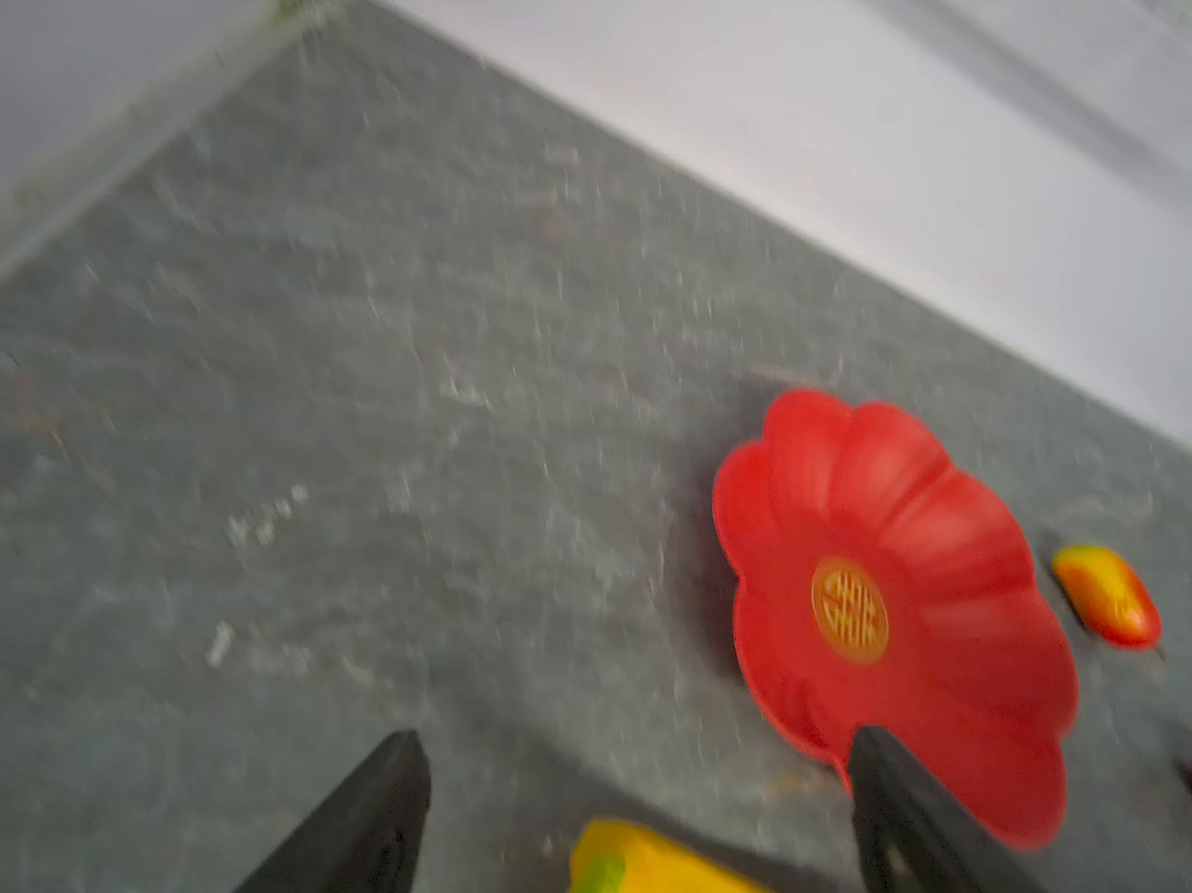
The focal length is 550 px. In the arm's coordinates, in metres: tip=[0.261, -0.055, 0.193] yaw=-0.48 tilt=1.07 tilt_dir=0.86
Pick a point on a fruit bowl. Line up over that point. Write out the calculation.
Fruit bowl: at (896, 622)
Where the gripper would land: (452, 801)
Error right in the image ≈ 0.272 m
Error up in the image ≈ 0.095 m
Image right, in the arm's axes = (cos(yaw), sin(yaw)) = (cos(-0.48), sin(-0.48)) = (0.887, -0.462)
Image up, in the arm's axes = (-sin(yaw), cos(yaw)) = (0.462, 0.887)
Move = error right · image right + error up · image up = 0.272 · (0.887, -0.462) + 0.095 · (0.462, 0.887) = (0.285, -0.041) m
Target = tip + move = (0.261, -0.055) + (0.285, -0.041) = (0.546, -0.096) m
Length of the move = √(0.285² + (-0.041)²) = 0.288 m
Lined up to begin with (within 0.02 m)? 0.288 ≥ 0.02, so no
